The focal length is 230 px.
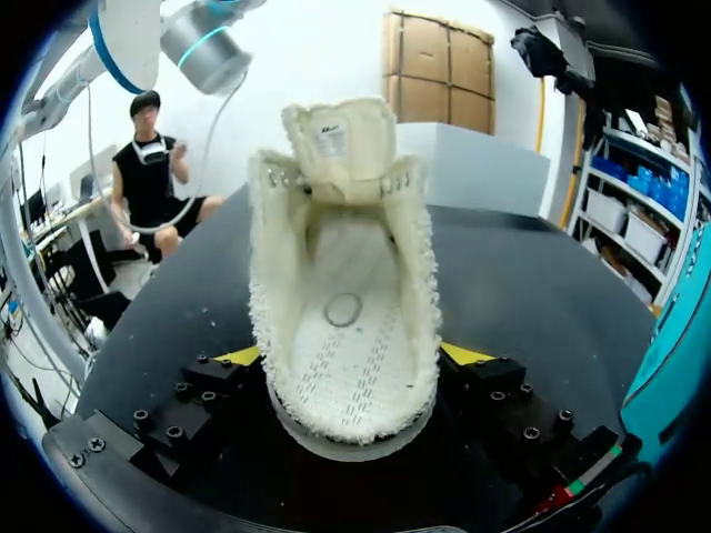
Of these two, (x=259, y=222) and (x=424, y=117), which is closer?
(x=259, y=222)

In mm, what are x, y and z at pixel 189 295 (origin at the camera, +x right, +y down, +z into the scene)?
(-137, 27, 158)

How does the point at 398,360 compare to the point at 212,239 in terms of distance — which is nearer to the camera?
the point at 398,360

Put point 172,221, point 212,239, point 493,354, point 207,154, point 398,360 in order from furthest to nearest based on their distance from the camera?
point 207,154
point 172,221
point 212,239
point 493,354
point 398,360

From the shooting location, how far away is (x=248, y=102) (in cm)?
114.1

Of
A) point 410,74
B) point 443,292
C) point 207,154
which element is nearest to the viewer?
point 443,292

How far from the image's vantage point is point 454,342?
135 millimetres

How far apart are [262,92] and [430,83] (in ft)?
3.484

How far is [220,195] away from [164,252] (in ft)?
2.437

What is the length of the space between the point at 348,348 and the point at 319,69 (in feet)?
5.272

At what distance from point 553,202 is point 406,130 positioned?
194.8cm

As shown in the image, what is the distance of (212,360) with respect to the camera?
0.074 m

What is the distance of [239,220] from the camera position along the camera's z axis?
0.972 feet

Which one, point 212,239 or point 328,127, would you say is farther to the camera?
point 212,239

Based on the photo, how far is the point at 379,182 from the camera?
0.517 feet

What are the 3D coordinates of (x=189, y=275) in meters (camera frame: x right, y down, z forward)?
(-0.156, 0.012, 0.181)

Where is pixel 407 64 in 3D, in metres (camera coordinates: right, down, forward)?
(0.318, -1.225, 1.040)

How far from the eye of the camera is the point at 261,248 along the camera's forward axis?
9.8cm

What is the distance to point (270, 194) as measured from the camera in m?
0.115

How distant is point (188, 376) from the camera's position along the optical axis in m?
0.061

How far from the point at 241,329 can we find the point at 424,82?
5.254 ft

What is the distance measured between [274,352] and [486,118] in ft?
5.988

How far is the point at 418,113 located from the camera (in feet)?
3.946
